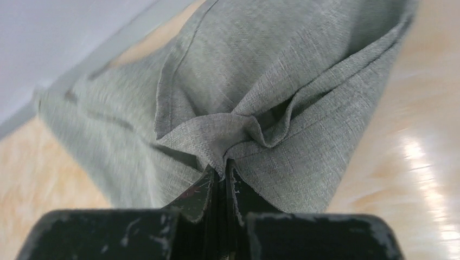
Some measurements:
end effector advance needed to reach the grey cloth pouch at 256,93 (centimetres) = 3.3
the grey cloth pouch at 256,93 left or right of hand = right
